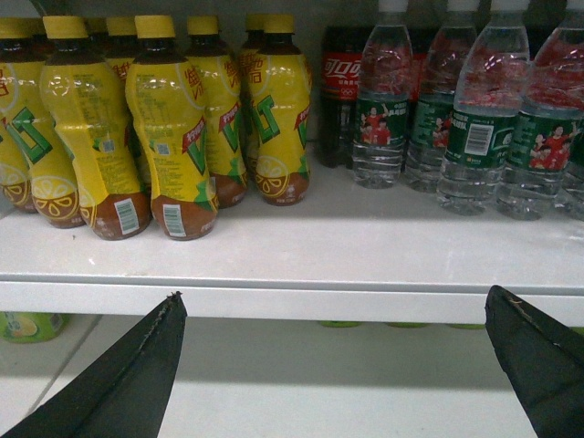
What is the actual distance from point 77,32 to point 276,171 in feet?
0.731

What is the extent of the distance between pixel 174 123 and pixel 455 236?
12.00 inches

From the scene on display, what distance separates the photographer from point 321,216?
1.423 feet

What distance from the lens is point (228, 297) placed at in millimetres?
330

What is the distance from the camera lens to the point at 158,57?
0.303 metres

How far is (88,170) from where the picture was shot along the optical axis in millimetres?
345

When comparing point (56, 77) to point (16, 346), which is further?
point (16, 346)

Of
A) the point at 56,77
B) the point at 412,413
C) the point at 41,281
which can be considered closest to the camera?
the point at 56,77

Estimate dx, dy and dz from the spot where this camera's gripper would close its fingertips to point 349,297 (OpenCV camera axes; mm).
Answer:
(37, 39, 228)

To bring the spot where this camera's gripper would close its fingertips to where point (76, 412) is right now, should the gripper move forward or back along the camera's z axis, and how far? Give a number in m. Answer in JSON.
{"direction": "back", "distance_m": 0.039}

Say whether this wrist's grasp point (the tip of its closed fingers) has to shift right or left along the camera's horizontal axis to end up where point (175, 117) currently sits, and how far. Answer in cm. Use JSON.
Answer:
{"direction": "left", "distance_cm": 11.6}

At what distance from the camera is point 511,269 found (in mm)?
347

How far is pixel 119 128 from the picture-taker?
34.2cm

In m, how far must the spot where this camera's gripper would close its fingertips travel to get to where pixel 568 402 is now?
0.055

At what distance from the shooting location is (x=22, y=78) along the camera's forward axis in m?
0.330

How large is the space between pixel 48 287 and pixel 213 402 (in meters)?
0.276

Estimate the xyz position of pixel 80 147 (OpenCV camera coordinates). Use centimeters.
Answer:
(-19.8, -7.5, 33.3)

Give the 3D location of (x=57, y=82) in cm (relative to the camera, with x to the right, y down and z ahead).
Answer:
(-20.3, -12.4, 30.7)

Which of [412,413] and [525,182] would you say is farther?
[412,413]

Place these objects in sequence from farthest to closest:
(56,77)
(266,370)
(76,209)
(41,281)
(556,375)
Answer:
1. (266,370)
2. (76,209)
3. (41,281)
4. (56,77)
5. (556,375)

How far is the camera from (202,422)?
48.1 cm

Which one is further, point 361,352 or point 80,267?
point 361,352

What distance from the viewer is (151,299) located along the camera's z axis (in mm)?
333

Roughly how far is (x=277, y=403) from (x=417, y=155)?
38.4cm

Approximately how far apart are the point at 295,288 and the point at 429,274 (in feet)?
0.412

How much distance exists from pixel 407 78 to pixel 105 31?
333 mm

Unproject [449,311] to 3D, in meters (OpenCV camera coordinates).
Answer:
(0.136, 0.075, 0.330)
